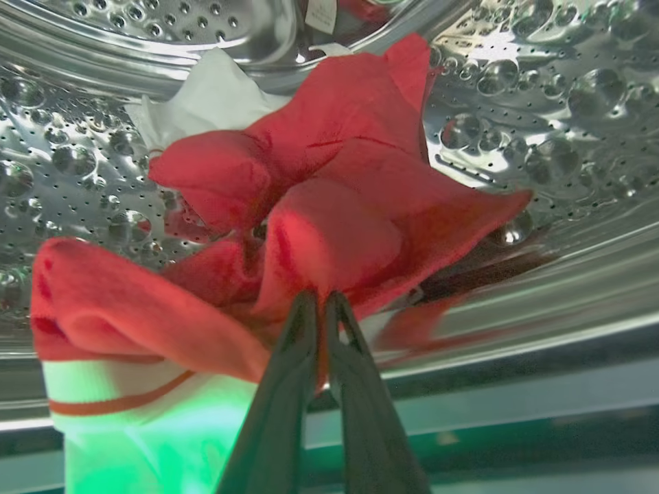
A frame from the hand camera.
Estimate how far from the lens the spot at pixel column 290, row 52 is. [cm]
approximately 27.8 cm

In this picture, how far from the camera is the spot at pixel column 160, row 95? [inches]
approximately 10.2 in

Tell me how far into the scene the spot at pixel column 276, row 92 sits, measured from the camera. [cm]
approximately 27.8 cm

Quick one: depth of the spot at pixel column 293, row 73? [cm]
approximately 28.3 cm

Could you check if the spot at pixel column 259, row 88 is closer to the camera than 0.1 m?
no

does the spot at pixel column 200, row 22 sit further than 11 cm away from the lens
yes

